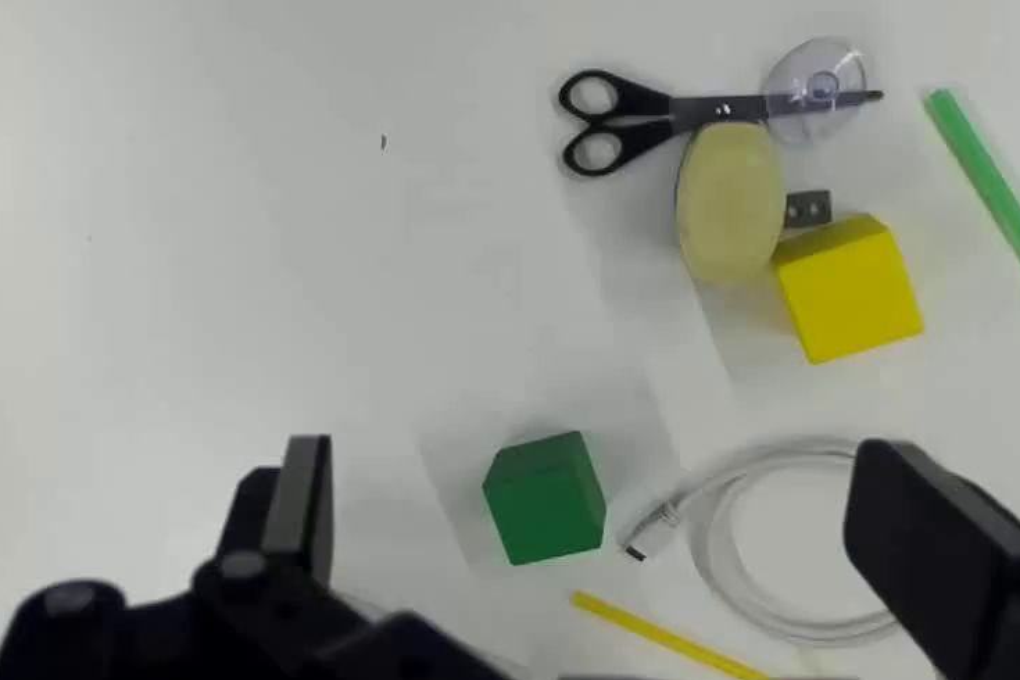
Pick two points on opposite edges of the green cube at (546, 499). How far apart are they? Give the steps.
Real size ~ 6.4 cm
Opposite edges: (532, 440), (560, 558)
Apparent size = sqrt((560 - 532)**2 + (558 - 440)**2) = 121 px
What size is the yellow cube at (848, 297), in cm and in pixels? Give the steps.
Real size ~ 5.8 cm
Opposite edges: (825, 228), (866, 350)
Apparent size = sqrt((866 - 825)**2 + (350 - 228)**2) = 129 px
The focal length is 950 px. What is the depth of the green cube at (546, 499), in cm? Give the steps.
Distance = focal length * real size / apparent size = 950 * 6.4 / 121 = 50.2 cm
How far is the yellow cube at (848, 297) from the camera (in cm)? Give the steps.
Distance = focal length * real size / apparent size = 950 * 5.8 / 129 = 42.7 cm
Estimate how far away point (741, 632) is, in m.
0.535
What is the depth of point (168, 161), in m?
0.542
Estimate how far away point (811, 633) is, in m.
0.521
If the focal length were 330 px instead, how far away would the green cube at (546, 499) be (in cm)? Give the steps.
Distance = focal length * real size / apparent size = 330 * 6.4 / 121 = 17.5 cm
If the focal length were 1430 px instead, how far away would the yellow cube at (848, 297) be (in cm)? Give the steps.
Distance = focal length * real size / apparent size = 1430 * 5.8 / 129 = 64.3 cm
